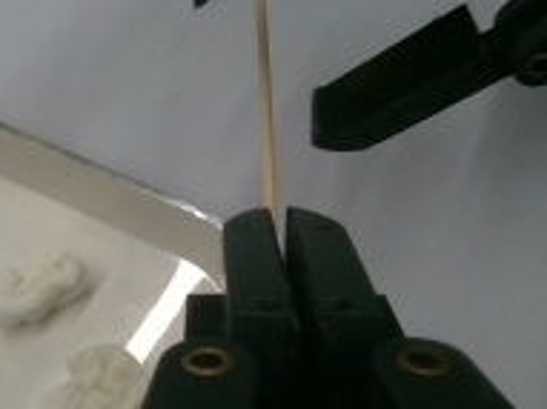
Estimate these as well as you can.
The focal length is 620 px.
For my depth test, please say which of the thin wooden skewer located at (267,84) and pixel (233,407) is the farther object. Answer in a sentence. Given the thin wooden skewer located at (267,84) and pixel (233,407), the farther one from the lens is the thin wooden skewer located at (267,84).
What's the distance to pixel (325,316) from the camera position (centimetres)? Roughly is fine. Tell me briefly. Along the camera's viewing axis, pixel (325,316) is 8 cm out.
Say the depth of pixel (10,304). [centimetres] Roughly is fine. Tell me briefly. Measured from the camera, pixel (10,304) is 15 cm away.
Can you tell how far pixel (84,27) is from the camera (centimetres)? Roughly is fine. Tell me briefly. Pixel (84,27) has a depth from the camera of 21 cm.
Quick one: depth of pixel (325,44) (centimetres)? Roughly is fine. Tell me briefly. From the lens, pixel (325,44) is about 22 cm away.
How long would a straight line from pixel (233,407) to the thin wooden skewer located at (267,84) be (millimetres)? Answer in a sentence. The distance separating pixel (233,407) and the thin wooden skewer located at (267,84) is roughly 155 mm.
